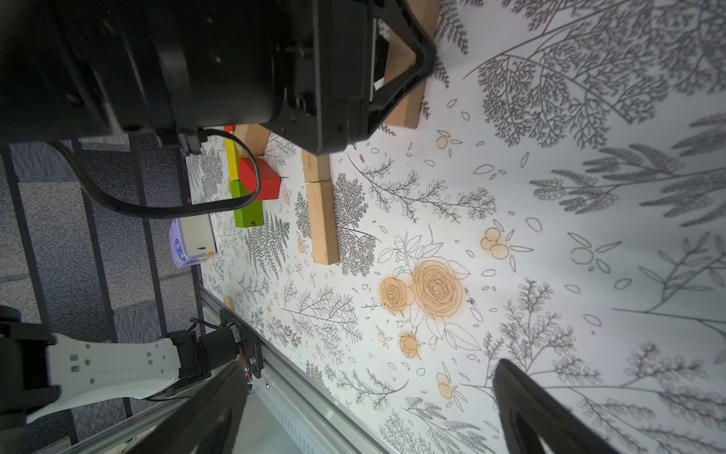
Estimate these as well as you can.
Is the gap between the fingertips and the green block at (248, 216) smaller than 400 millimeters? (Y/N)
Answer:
Y
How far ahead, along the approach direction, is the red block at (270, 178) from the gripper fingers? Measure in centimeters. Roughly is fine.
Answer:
Looks like 24 centimeters.
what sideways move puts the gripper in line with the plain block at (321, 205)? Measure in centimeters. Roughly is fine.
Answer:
From here, 4 centimeters to the left.
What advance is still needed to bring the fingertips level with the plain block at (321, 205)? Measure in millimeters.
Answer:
About 161 millimeters.
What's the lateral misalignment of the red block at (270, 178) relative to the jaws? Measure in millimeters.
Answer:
Looks like 118 millimeters to the left.
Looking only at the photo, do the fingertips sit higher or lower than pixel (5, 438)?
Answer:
In the photo, the fingertips appear higher than pixel (5, 438).
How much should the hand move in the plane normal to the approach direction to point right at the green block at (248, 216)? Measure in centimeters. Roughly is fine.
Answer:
It's 17 centimeters to the left and 6 centimeters down.
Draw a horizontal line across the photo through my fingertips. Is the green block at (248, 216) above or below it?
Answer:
In the photo, the green block at (248, 216) is above the fingertips.
